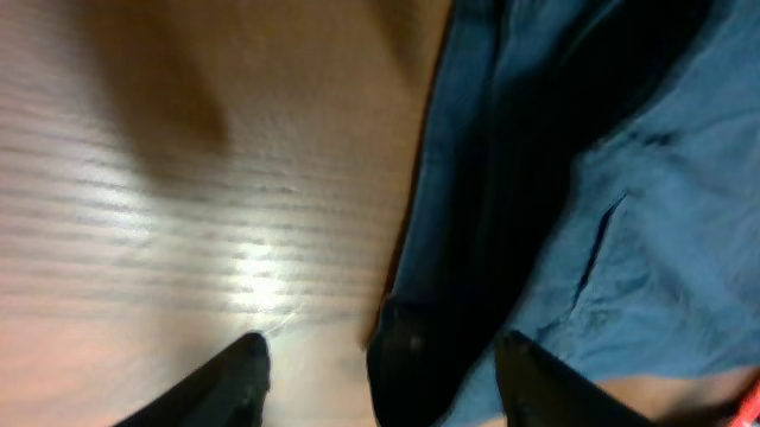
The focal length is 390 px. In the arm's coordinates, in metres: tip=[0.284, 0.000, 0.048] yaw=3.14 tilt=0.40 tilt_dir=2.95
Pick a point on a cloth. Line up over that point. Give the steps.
Cloth: pixel (589, 140)
Going straight down, the gripper lands at: (318, 230)
Error right in the image ≈ 0.118 m
Error up in the image ≈ 0.022 m
Image right, in the arm's axes = (cos(yaw), sin(yaw)) = (cos(3.14), sin(3.14)) = (-1.000, 0.002)
Image up, in the arm's axes = (-sin(yaw), cos(yaw)) = (-0.002, -1.000)
Move = error right × image right + error up × image up = 0.118 × (-1.000, 0.002) + 0.022 × (-0.002, -1.000) = (-0.118, -0.022) m
New position = tip + move = (0.284, 0.000) + (-0.118, -0.022) = (0.166, -0.022) m
Distance to move = √((-0.118)² + (-0.022)²) = 0.120 m
Lined up before the move (within 0.02 m)? 0.120 ≥ 0.02, so no
